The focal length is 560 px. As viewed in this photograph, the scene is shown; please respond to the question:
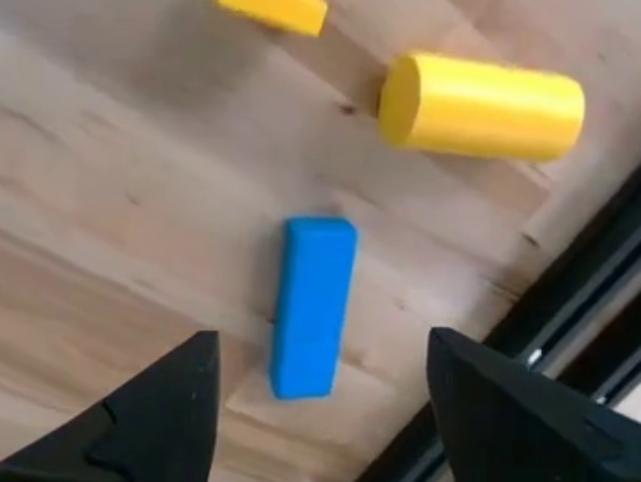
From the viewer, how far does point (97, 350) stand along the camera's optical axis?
0.214 m

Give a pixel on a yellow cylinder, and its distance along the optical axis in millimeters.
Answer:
(483,107), 182 millimeters

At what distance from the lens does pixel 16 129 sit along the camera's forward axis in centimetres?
17.6

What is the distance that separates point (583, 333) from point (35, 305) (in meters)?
0.246

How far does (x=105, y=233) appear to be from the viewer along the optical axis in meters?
0.198

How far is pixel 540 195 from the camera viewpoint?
9.40 inches

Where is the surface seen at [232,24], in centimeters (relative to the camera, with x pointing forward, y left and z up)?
(17.8, 2.8, 6.9)

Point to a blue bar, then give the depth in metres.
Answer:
(315,305), 0.215 metres

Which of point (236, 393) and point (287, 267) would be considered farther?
point (236, 393)

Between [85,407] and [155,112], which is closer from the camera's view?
[155,112]

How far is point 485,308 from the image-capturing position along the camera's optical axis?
0.258m

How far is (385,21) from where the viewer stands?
19.1 centimetres

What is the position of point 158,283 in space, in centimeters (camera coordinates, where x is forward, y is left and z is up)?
(20.9, 6.2, -1.6)

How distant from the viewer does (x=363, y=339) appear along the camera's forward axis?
9.68 inches

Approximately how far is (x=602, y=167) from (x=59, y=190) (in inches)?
8.46

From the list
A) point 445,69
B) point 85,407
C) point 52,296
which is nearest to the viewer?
point 445,69

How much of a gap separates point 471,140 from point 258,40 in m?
0.076

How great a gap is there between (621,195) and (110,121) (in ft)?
0.694

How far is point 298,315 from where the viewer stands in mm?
215
